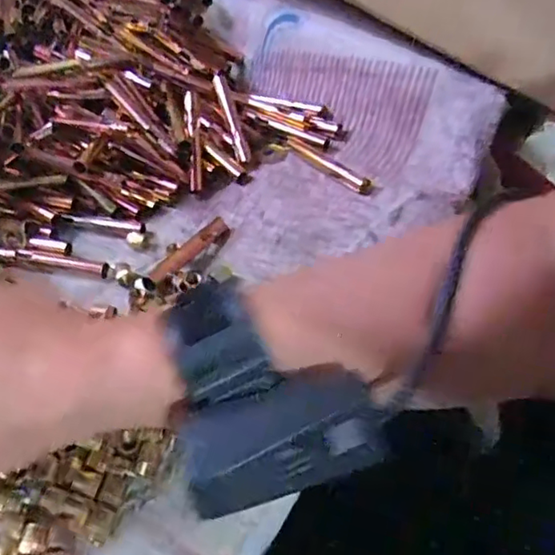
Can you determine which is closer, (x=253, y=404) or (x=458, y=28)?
(x=253, y=404)

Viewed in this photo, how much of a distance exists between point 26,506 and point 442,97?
393 millimetres

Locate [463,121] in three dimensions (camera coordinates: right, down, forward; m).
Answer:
(0.137, -0.118, 0.455)

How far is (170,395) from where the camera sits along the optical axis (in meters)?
0.237

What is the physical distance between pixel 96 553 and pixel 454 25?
1.357ft

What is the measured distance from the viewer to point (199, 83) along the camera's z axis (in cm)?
49.0

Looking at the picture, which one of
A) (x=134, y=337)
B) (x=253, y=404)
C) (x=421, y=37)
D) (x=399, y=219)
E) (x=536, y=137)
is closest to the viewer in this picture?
(x=253, y=404)

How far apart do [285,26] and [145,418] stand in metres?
0.388

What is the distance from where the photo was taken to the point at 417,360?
242 mm

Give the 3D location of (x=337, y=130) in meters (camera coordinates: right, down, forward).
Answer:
(0.048, -0.122, 0.490)

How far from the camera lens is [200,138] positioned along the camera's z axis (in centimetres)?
47.1

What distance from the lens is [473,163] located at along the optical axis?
44.5 centimetres

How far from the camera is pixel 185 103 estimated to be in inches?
18.45

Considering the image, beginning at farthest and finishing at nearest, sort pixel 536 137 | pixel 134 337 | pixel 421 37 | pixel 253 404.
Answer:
pixel 536 137 → pixel 421 37 → pixel 134 337 → pixel 253 404

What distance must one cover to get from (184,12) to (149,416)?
1.375 ft

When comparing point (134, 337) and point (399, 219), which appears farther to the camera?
point (399, 219)

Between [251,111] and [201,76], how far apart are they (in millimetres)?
52

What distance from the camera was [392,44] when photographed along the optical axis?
1.555ft

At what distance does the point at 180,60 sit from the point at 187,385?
354 millimetres

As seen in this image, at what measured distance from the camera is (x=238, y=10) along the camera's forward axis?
539 millimetres

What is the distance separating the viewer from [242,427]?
0.699 feet

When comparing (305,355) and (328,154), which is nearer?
(305,355)

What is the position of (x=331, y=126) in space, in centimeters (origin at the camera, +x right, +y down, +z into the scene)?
(4.4, -12.5, 49.0)
